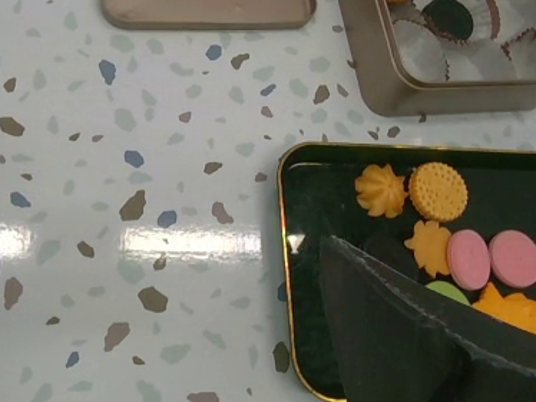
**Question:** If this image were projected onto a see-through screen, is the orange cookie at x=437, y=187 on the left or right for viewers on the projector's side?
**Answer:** right

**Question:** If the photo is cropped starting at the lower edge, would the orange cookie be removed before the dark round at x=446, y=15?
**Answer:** yes

